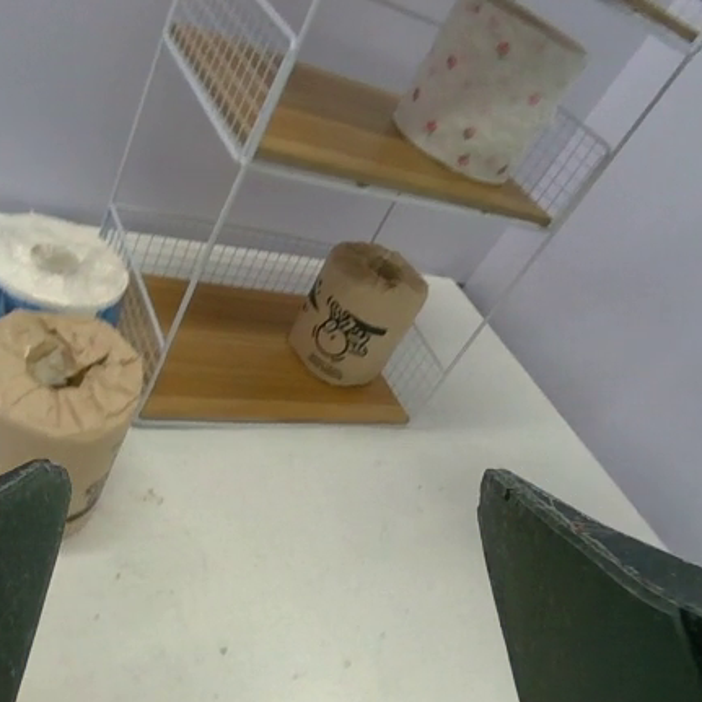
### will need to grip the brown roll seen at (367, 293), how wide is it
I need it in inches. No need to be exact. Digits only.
4

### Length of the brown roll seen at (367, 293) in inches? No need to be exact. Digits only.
6

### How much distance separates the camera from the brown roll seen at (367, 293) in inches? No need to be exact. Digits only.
25

